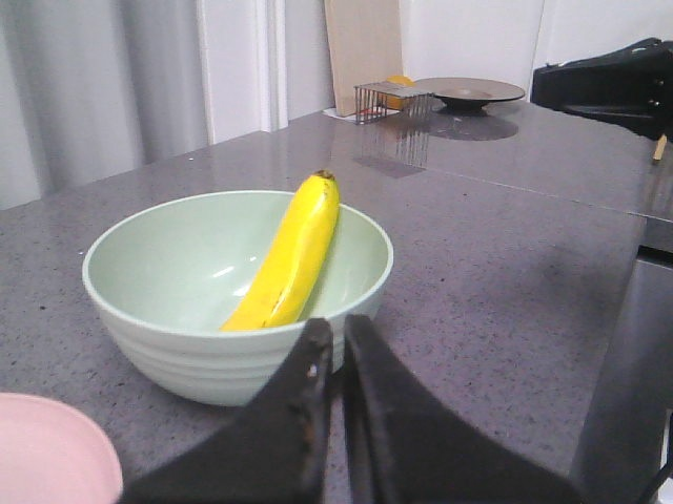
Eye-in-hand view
- the surface at x=576, y=186 distance from lens (inches): 29.2
- distance camera to the surface at x=277, y=189 (inches): 27.5
- the surface at x=373, y=225 camera range (inches): 14.7
- nearest to cam (the surface at x=488, y=389|the surface at x=3, y=267): surface at x=488, y=389
